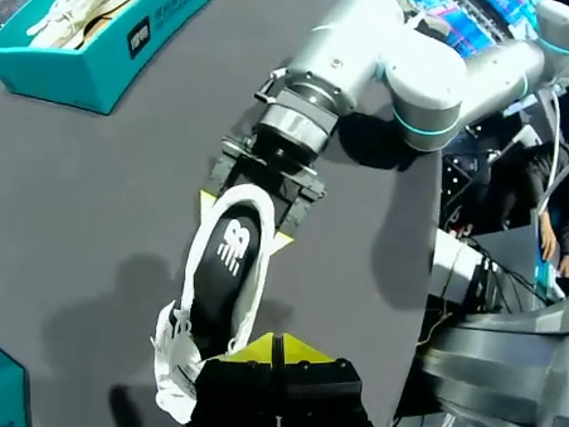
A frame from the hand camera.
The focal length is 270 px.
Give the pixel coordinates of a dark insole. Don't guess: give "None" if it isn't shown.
227,267

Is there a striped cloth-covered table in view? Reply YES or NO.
NO

